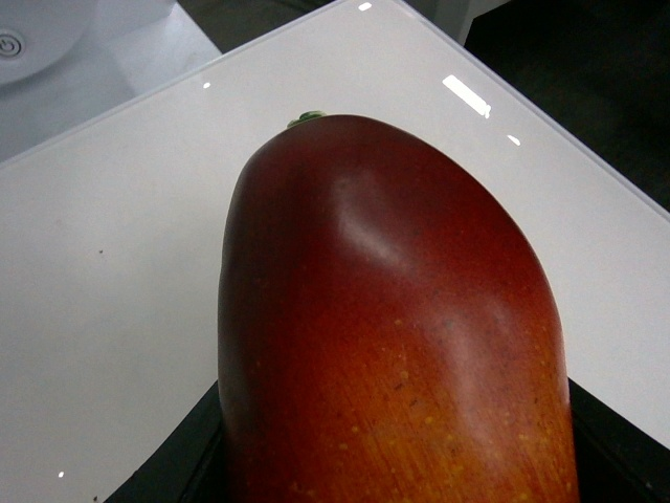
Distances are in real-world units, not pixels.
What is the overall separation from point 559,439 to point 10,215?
221mm

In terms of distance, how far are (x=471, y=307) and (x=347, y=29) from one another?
0.212 meters

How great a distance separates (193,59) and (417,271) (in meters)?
0.214

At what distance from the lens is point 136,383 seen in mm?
158

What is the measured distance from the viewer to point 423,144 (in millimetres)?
82

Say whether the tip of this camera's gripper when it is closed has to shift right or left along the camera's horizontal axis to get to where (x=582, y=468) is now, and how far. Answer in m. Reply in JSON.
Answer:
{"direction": "right", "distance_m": 0.032}

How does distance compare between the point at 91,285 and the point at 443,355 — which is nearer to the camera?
the point at 443,355

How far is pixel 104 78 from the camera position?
8.28 inches

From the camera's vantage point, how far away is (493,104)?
0.692ft

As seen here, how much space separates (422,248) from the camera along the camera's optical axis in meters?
0.065

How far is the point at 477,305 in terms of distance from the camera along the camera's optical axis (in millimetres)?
63

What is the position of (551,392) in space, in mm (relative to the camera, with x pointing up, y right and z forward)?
(-20, 32, 64)

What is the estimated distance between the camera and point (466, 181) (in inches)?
3.01

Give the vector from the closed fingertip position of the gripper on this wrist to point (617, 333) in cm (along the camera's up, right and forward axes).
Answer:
(-0.7, 10.1, 6.7)

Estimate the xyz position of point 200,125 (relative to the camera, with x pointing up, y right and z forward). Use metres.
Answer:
(0.067, -0.071, 0.207)

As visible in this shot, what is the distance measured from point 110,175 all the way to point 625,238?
23.4 cm

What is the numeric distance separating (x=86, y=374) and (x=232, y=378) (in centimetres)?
12.6

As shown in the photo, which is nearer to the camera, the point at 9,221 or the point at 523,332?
the point at 523,332

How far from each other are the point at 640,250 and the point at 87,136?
26.0 cm

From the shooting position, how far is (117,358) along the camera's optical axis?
0.161 meters

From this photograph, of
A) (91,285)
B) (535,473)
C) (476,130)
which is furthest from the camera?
(476,130)

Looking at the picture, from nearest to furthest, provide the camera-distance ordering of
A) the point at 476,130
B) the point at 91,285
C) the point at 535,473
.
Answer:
the point at 535,473 < the point at 91,285 < the point at 476,130

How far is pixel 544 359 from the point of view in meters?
0.065

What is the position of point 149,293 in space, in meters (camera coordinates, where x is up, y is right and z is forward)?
(-0.014, -0.080, 0.171)

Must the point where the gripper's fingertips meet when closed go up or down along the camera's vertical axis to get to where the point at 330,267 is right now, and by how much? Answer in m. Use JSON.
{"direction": "up", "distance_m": 0.022}

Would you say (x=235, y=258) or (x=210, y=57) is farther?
(x=210, y=57)

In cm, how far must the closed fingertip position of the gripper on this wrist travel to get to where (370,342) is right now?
4.2
